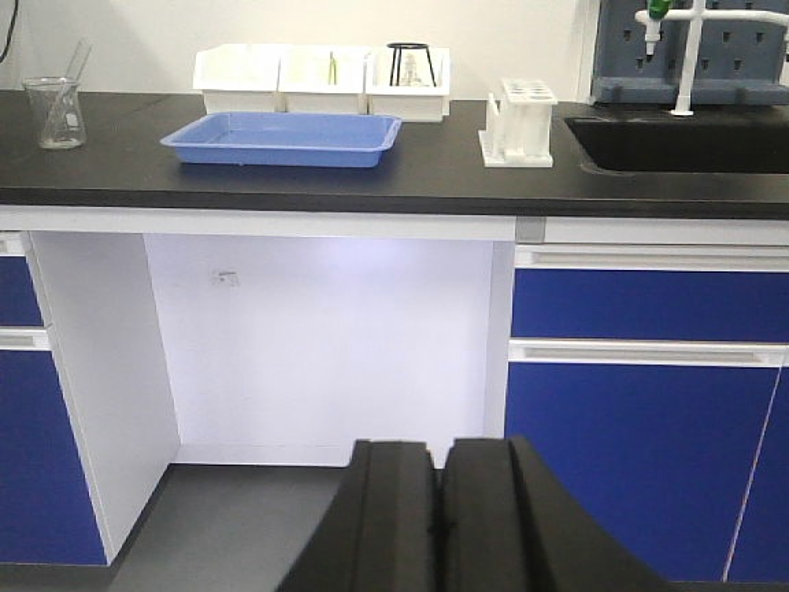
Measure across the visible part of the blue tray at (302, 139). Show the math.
Actual size ≈ 33.1 cm
Edges: (167, 135), (393, 142)
Size in the image = √((393 - 167)² + (142 - 135)²) = 226 px
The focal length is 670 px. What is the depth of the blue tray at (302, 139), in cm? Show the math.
Distance from the camera = focal length · actual size / size in the image = 670 · 33.1 / 226 = 98.1 cm
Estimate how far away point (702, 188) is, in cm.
88.9
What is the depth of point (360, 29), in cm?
145.5
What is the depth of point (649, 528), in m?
1.081
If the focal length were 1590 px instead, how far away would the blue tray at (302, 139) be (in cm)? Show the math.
Distance from the camera = focal length · actual size / size in the image = 1590 · 33.1 / 226 = 232.9 cm
